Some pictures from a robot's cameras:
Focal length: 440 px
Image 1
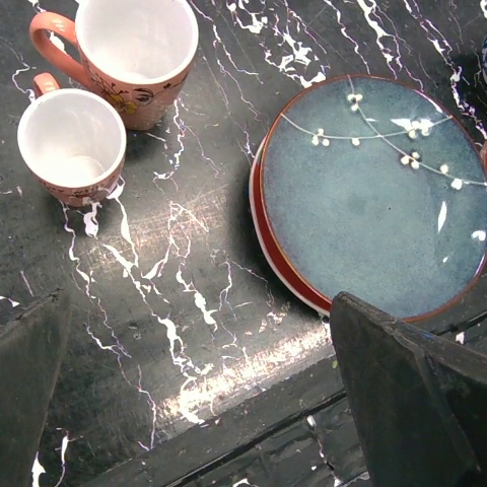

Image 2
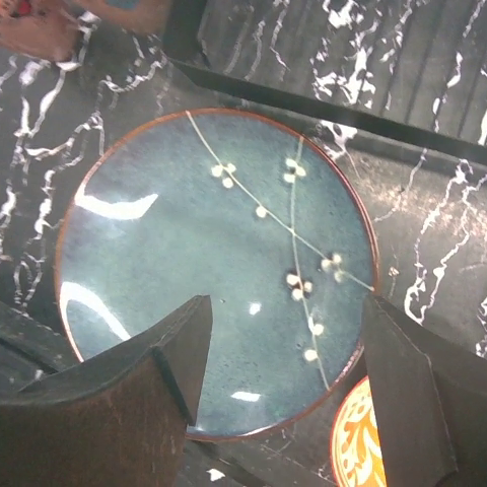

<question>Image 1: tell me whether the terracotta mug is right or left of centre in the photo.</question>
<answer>Left</answer>
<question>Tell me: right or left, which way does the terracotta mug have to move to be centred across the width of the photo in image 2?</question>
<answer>Right</answer>
